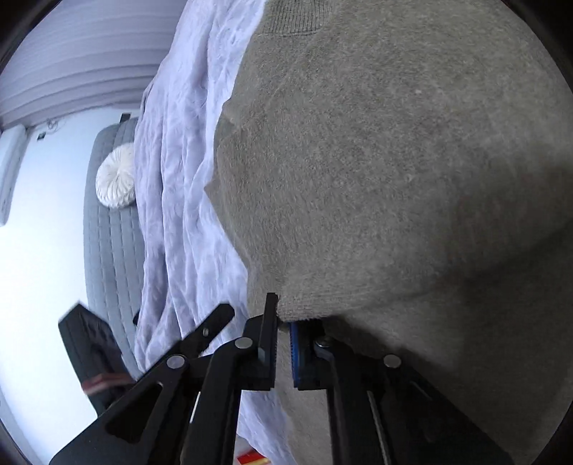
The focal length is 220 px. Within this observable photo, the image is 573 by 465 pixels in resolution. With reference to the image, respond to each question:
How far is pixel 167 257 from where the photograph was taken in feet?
1.42

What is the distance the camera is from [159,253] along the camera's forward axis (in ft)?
1.73

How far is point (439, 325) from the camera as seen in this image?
62 mm

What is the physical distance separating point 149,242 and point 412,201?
2.110 feet

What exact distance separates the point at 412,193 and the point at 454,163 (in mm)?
19

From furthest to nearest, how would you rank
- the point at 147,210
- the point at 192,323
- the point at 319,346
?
the point at 147,210, the point at 192,323, the point at 319,346

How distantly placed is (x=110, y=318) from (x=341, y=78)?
41.84 inches

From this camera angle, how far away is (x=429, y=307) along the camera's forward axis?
65mm

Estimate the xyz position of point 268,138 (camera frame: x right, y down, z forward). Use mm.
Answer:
(-8, -59, 116)

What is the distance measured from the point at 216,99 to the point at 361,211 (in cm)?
22.0

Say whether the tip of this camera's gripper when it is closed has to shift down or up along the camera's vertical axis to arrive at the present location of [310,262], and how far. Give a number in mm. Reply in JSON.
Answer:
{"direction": "up", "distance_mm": 27}

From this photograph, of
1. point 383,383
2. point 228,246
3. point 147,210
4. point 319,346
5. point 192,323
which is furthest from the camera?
point 147,210

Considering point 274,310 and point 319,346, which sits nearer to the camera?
point 319,346

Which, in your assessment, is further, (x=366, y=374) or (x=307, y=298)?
(x=307, y=298)

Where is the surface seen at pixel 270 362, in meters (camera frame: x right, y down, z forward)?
(-0.005, 0.046, 0.075)

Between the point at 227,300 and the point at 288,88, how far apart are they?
208 millimetres

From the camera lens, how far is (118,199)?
81.6cm

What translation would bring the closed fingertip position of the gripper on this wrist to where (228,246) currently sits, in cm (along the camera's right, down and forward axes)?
(-5.6, -3.2, 8.6)

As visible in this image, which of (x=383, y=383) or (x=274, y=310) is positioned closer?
(x=383, y=383)

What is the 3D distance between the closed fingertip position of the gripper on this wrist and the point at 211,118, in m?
0.22

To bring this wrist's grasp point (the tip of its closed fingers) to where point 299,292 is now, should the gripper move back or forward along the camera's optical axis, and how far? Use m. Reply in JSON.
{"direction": "back", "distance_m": 0.025}

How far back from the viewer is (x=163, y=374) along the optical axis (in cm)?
5.6

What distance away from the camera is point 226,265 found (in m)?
0.22

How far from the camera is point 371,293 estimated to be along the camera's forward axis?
78mm

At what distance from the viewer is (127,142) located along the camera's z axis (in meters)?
0.98

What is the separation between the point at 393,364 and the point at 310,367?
32mm

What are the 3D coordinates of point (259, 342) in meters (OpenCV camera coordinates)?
(-0.010, 0.041, 0.083)
